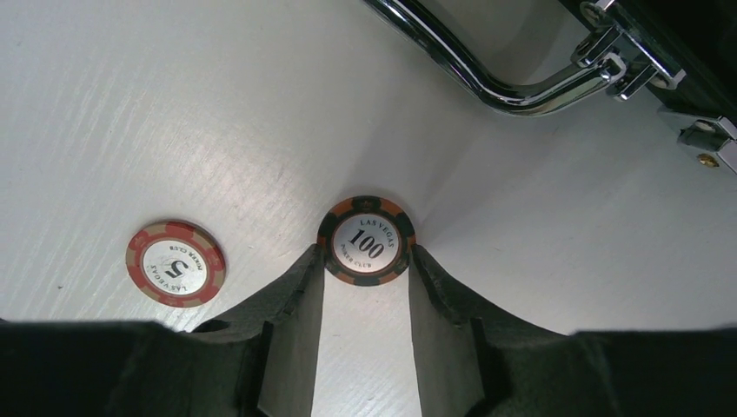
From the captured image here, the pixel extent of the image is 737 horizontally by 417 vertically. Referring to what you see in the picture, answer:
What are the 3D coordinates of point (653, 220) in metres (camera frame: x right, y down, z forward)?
(0.114, 0.005, 0.151)

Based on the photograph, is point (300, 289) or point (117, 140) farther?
point (117, 140)

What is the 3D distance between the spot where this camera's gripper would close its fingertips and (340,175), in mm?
32

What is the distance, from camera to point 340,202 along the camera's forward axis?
14.6cm

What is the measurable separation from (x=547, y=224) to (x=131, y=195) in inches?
6.50

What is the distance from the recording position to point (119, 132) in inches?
5.34

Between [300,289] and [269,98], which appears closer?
[300,289]

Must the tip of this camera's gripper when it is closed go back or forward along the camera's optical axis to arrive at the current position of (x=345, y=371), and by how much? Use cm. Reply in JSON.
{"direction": "forward", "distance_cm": 3.1}

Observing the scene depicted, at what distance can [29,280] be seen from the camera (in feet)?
0.523

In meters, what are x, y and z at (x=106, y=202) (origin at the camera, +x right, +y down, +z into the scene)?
(-0.104, -0.002, 0.146)

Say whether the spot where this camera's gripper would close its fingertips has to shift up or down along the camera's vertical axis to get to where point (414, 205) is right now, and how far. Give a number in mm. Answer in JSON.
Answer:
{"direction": "up", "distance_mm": 18}

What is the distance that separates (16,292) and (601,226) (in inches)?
9.87

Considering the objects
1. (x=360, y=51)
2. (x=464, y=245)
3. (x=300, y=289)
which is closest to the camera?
(x=300, y=289)

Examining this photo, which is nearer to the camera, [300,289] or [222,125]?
[300,289]

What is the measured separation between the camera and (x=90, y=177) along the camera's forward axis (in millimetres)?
142

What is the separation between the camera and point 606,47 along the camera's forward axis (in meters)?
0.096

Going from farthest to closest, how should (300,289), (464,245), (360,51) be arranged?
(464,245) > (360,51) > (300,289)

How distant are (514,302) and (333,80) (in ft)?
0.397

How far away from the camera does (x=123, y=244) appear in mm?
153

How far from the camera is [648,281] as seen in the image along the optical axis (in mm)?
162

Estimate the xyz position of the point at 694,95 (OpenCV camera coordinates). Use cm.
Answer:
(8.9, -3.1, 10.3)

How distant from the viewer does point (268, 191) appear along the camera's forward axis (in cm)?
14.5

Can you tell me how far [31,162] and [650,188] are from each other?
23.8 cm

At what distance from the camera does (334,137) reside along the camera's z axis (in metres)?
0.137

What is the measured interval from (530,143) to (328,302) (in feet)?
0.346

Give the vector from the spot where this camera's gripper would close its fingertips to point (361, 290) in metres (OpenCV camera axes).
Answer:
(-0.003, 0.019, 0.013)

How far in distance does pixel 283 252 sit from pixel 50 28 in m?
0.109
